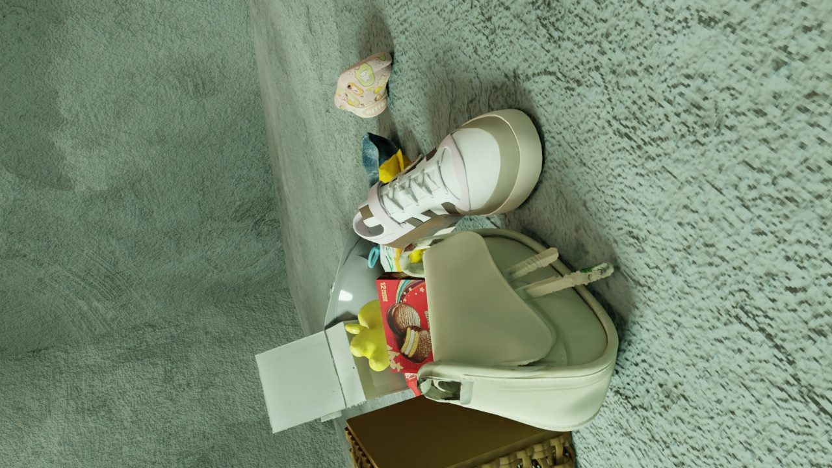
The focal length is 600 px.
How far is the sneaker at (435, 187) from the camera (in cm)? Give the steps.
Edge pixels: (353, 219), (542, 155)
Physical span parallel to the image plane ≈ 23.1 cm
Span in the image = √((542 − 353)² + (219 − 155)²) = 200 px
Depth = focal length × physical span ÷ span in the image = 600 × 23.1 ÷ 200 = 69.3 cm
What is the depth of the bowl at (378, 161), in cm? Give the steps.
Edge pixels: (372, 133), (372, 185)
Physical span parallel to the image plane ≈ 9.2 cm
Span in the image = 185 − 133 = 52 px
Depth = focal length × physical span ÷ span in the image = 600 × 9.2 ÷ 52 = 106.2 cm
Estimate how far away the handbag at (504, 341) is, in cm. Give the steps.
Edge pixels: (429, 332), (617, 333)
Physical span parallel to the image plane ≈ 18.4 cm
Span in the image = √((617 − 429)² + (333 − 332)²) = 188 px
Depth = focal length × physical span ÷ span in the image = 600 × 18.4 ÷ 188 = 58.7 cm
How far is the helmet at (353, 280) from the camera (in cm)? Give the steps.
Edge pixels: (356, 234), (325, 328)
Physical span parallel to the image plane ≈ 21.0 cm
Span in the image = √((356 − 325)² + (328 − 234)²) = 99 px
Depth = focal length × physical span ÷ span in the image = 600 × 21.0 ÷ 99 = 127.3 cm
